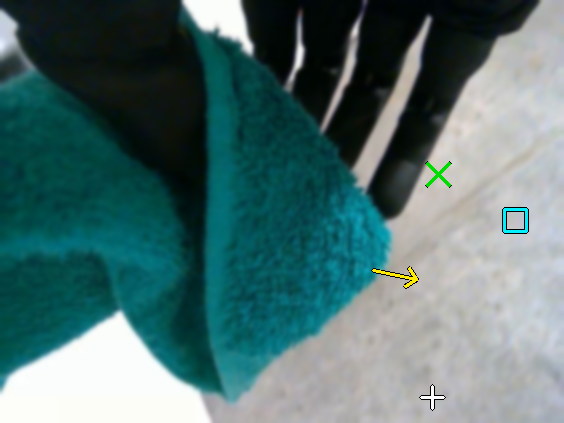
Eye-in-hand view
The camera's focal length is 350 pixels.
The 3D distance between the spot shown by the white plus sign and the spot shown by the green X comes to 45 cm.
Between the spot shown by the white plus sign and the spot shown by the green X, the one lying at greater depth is the spot shown by the green X.
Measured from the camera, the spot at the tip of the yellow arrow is 69 cm away.
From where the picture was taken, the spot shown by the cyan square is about 68 cm away.
